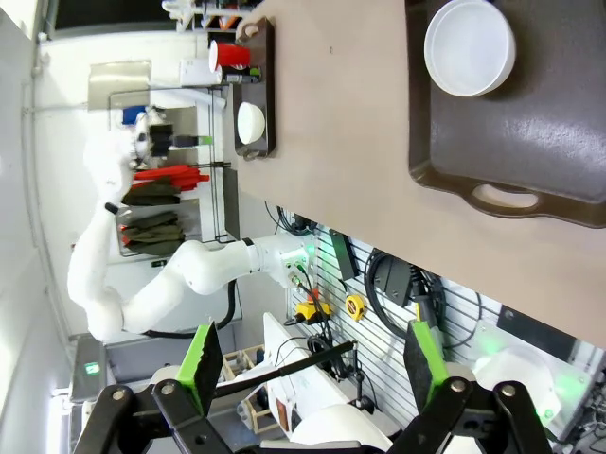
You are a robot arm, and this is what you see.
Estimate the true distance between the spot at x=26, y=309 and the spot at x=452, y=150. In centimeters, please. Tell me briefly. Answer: The Euclidean distance from the spot at x=26, y=309 to the spot at x=452, y=150 measures 396.6 centimeters.
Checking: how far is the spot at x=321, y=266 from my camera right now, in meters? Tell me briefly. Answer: The camera is separated from the spot at x=321, y=266 by 1.036 meters.
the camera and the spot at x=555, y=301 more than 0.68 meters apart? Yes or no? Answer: no
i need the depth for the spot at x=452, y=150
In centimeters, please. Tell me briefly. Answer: The spot at x=452, y=150 is at a depth of 40.6 centimeters.
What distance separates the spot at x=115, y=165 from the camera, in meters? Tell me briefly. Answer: From where the picture was taken, the spot at x=115, y=165 is about 0.755 meters away.
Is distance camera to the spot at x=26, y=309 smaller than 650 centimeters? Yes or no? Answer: yes
